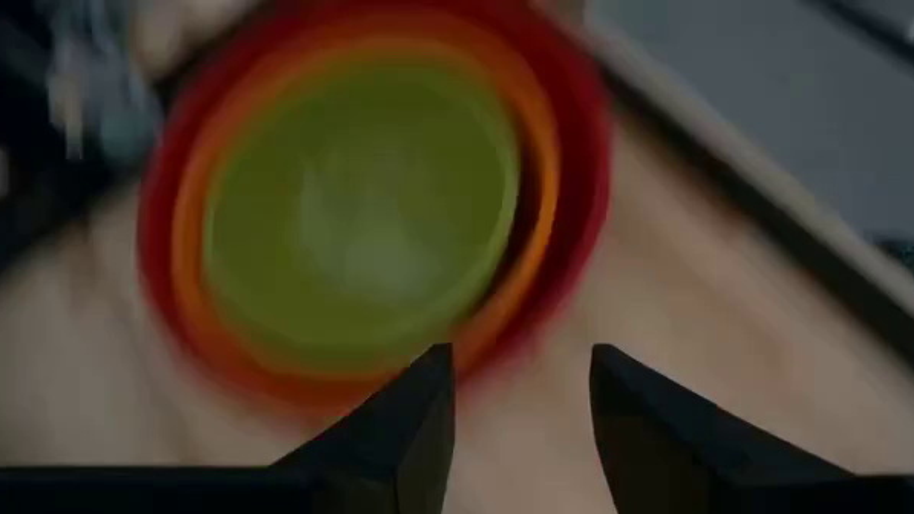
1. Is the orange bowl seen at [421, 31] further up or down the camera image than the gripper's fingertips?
up
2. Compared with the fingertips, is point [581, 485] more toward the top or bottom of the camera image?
bottom
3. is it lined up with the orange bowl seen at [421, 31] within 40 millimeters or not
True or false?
false
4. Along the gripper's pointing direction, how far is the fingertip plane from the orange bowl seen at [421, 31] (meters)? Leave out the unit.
0.238
